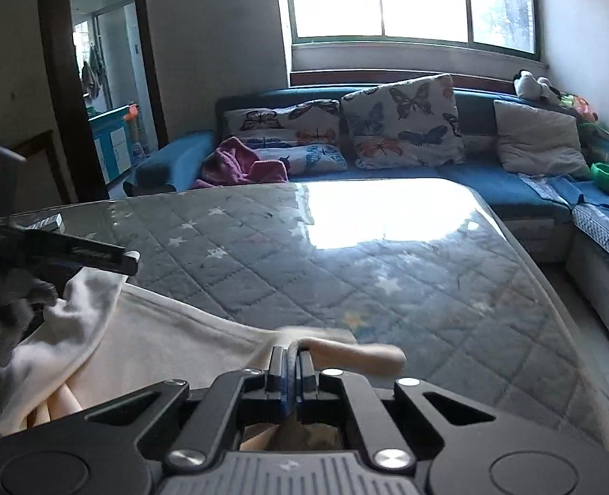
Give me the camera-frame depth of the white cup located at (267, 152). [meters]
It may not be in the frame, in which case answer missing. missing
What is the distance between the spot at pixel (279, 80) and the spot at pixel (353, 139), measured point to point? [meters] about 0.58 metres
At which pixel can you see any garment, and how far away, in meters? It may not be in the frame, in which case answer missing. (157, 327), 0.29 metres
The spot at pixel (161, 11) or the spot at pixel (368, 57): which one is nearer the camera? the spot at pixel (161, 11)
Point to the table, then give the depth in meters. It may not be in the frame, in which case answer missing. (383, 275), 0.35 metres
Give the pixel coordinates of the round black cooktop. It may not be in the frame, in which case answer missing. missing
